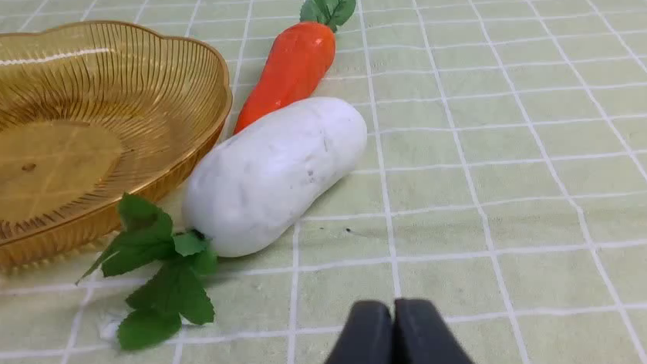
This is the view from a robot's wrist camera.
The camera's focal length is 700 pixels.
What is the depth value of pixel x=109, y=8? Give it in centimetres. 63.6
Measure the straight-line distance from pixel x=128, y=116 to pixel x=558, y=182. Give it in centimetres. 28.1
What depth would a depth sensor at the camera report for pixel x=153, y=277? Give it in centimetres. 34.4
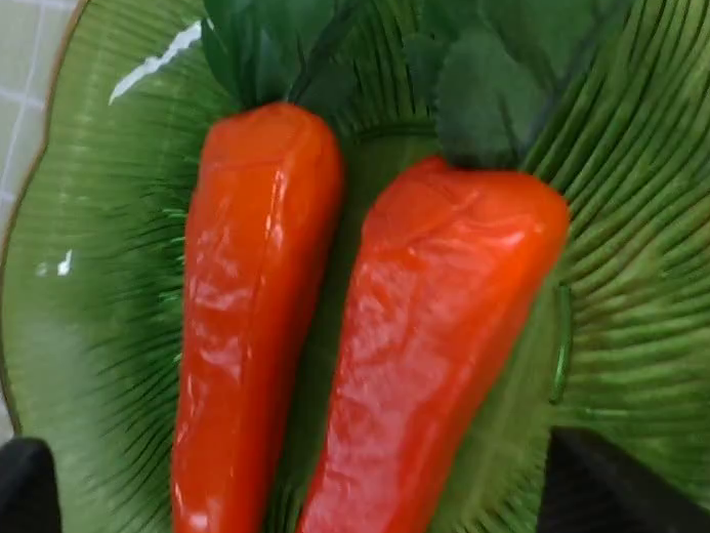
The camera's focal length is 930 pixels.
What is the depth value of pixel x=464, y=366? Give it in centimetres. 20.0
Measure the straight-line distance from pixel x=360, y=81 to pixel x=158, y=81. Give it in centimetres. 7.2
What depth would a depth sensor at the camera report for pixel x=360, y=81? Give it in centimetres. 25.2
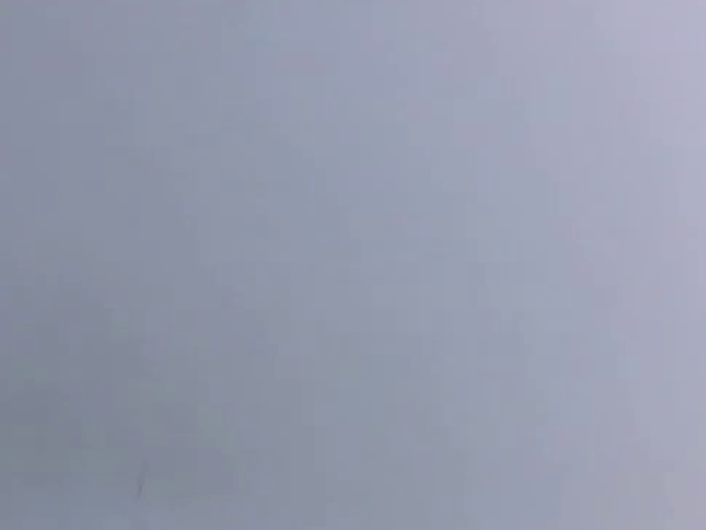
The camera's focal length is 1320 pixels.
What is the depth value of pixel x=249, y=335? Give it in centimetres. 83.1
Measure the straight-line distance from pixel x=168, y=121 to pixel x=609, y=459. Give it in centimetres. 33.0
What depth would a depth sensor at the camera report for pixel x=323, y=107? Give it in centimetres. 75.0
